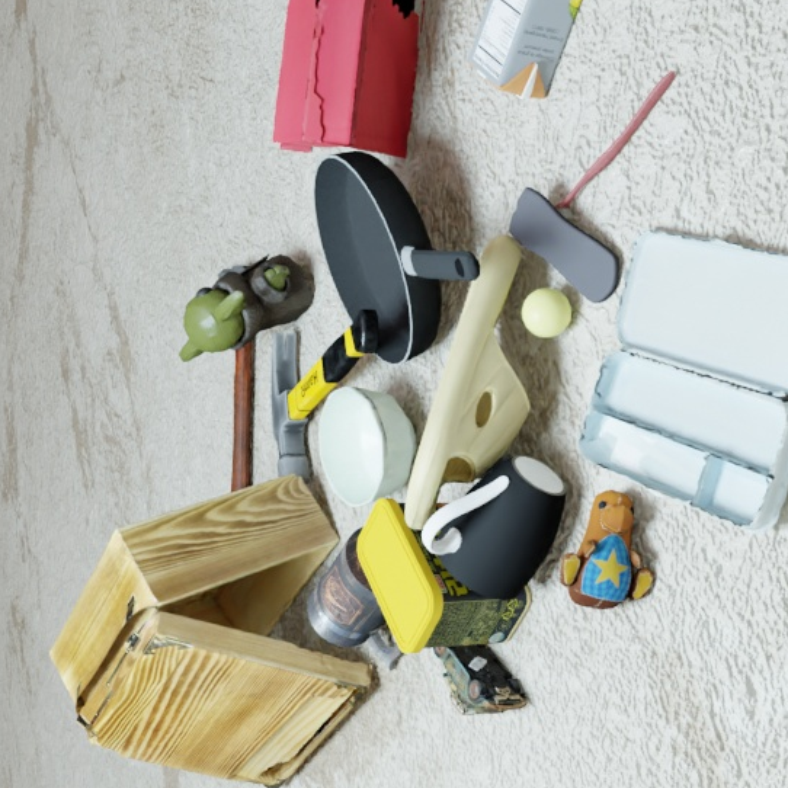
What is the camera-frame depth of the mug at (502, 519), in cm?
107.3
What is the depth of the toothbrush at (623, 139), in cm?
104.2
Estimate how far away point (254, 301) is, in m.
1.439
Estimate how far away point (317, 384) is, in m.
1.358
